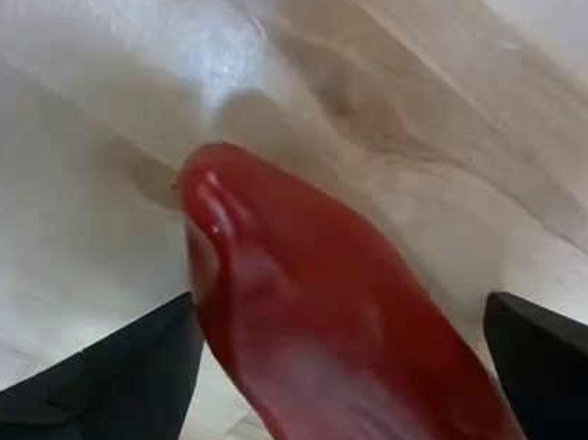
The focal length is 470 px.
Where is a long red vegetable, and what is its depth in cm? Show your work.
Pixel: (354, 370)
Edge pixels: (257, 411), (421, 288)
Span in pixels = sqrt((421 - 257)**2 + (411 - 288)**2) = 205 px
True span ~ 4.4 cm
Depth = focal length * true span / span in pixels = 470 * 4.4 / 205 = 10.1 cm
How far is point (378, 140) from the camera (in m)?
0.089
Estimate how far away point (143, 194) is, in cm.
9.4
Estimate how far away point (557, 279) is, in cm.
10.5
